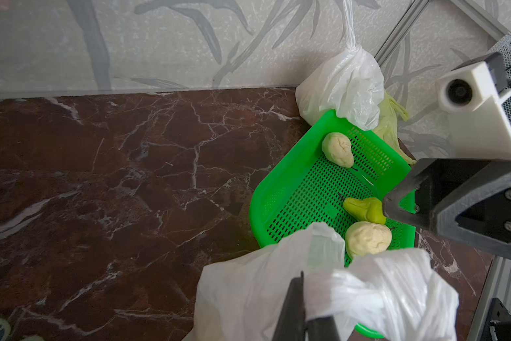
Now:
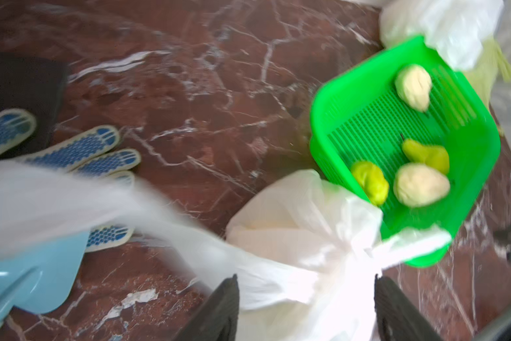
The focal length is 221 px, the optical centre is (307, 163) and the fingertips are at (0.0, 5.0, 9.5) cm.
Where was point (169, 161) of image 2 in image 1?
[89, 328]
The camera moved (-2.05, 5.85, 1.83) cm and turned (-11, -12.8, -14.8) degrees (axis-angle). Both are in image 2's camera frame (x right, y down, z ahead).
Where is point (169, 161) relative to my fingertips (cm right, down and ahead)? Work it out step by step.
Same point in image 1: (89, 328)
Lens distortion: small, but non-square pixels can throw off triangulation
Depth ≈ 28.9 cm
Right of the camera = (x - centre x) * depth / focal length = (169 - 307) * 28.9 / 221 = -18.0 cm
Down from the camera = (y - centre y) * depth / focal length = (161 - 163) * 28.9 / 221 = -0.3 cm
From the fingertips = (right, down, depth) - fingertips = (-18.0, -0.3, 28.9) - (0.0, 5.0, 9.5) = (-18.0, -5.3, 19.4) cm
Would closing now pinch that exact spot? no
